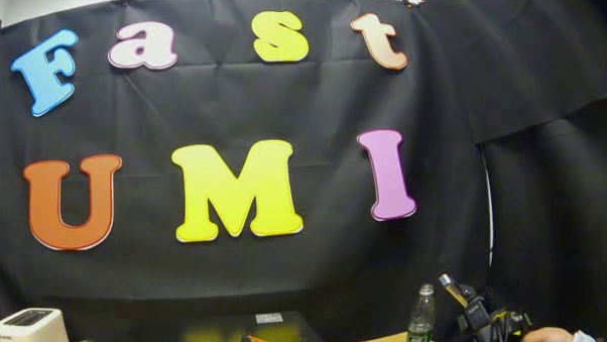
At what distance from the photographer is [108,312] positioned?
63.4cm

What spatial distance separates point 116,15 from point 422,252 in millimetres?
1361

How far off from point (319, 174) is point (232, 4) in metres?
0.737

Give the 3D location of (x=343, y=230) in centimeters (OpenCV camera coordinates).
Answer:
(11.7, 17.9, 88.2)

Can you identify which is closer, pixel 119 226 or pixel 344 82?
pixel 119 226

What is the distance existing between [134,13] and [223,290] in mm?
1078

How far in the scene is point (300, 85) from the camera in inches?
38.73

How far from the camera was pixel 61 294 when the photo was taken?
60.6cm

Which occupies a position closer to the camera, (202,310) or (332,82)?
(202,310)

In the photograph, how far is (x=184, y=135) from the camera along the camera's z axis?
849 mm

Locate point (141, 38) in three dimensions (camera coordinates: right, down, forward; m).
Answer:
(-0.486, -0.522, 0.898)

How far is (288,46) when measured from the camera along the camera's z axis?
3.341 ft

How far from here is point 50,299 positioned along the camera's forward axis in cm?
59.2

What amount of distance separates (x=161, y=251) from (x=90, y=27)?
92.1 centimetres

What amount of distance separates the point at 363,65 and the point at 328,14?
0.870 feet

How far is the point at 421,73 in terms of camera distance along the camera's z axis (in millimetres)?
1088

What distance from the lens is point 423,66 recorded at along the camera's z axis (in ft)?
3.601

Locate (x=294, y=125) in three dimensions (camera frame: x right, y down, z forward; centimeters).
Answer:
(-2.0, -15.0, 95.0)

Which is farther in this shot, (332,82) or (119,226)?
(332,82)

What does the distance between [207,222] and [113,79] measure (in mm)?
583

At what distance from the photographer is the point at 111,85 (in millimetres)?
824
